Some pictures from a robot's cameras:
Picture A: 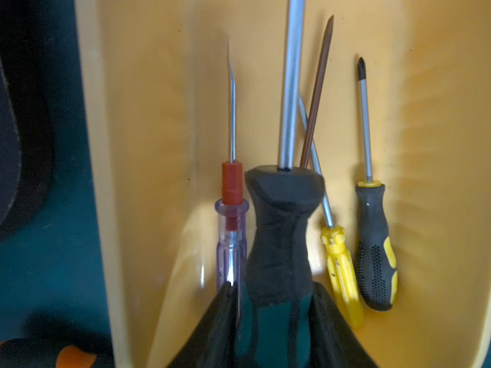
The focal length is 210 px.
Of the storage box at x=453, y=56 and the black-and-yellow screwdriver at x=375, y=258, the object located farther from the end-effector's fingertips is the storage box.
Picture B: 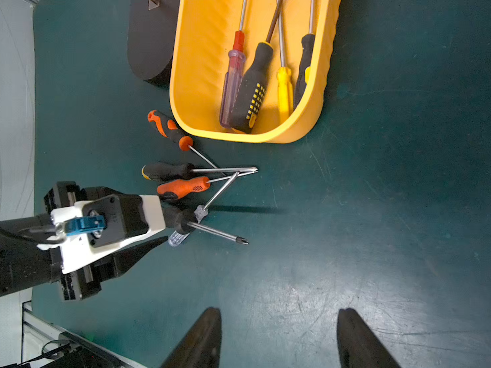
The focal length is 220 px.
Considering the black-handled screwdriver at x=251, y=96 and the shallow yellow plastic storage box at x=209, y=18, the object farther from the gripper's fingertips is the shallow yellow plastic storage box.
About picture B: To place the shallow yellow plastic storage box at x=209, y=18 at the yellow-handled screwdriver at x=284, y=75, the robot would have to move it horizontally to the right in the image.
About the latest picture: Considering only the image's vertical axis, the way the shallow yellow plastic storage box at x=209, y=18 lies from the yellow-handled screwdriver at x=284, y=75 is up.
